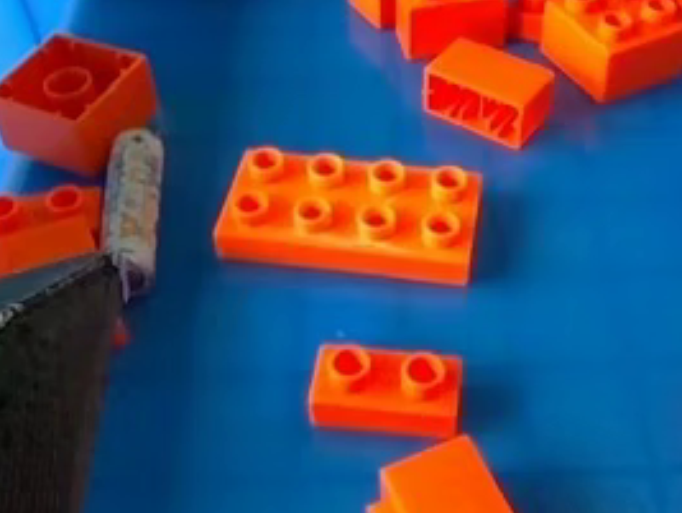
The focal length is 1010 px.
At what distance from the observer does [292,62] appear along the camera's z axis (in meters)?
0.301

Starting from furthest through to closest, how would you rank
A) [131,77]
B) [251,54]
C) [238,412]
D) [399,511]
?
[251,54], [131,77], [238,412], [399,511]

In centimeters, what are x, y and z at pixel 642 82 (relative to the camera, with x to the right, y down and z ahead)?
(8.6, -5.0, 28.2)

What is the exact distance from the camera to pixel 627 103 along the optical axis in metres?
0.280

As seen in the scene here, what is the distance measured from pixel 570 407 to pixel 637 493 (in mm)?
23

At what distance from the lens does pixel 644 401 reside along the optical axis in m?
0.214

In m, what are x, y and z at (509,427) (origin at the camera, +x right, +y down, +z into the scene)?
(0.035, 0.036, 0.211)

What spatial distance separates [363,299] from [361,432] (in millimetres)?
36

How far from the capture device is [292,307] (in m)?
0.235

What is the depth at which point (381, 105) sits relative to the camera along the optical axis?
28.4 cm

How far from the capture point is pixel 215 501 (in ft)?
0.669

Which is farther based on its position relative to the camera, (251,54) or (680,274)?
(251,54)

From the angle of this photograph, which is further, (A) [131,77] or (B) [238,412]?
(A) [131,77]

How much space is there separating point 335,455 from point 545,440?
0.142 ft

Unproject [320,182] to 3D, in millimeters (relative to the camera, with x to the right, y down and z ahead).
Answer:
(-5, -18, 244)

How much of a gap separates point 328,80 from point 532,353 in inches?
4.39

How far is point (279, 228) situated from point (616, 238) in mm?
82

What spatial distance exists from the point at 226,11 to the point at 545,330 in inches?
6.24

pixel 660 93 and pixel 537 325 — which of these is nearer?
pixel 537 325

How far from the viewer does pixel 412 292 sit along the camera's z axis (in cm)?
23.6

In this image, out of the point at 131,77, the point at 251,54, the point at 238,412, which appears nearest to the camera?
the point at 238,412

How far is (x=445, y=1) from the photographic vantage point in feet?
0.944

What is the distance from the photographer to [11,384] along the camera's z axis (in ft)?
0.239
